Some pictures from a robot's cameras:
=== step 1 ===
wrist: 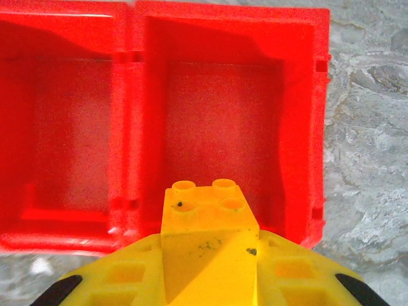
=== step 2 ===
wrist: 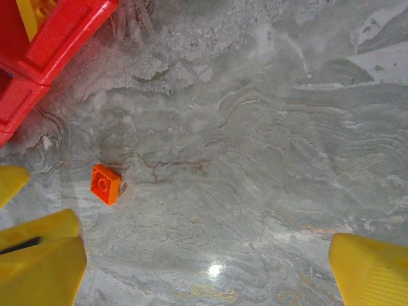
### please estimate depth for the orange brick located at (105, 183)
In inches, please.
9.7 inches

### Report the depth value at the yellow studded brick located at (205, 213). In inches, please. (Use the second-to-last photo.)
3.3 inches

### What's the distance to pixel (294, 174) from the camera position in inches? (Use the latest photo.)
6.1 inches

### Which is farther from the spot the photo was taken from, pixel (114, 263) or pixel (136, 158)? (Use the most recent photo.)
pixel (114, 263)

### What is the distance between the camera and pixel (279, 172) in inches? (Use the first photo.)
7.9 inches

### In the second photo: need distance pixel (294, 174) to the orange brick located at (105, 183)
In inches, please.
7.1 inches

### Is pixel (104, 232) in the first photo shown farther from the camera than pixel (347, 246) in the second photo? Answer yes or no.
yes

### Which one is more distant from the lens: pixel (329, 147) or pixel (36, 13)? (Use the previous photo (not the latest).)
pixel (329, 147)

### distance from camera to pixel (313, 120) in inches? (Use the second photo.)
5.7 inches

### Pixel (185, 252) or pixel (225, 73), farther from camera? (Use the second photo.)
pixel (185, 252)

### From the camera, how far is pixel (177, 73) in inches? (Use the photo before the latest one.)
8.8 inches

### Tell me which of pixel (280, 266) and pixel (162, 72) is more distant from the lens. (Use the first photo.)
pixel (162, 72)

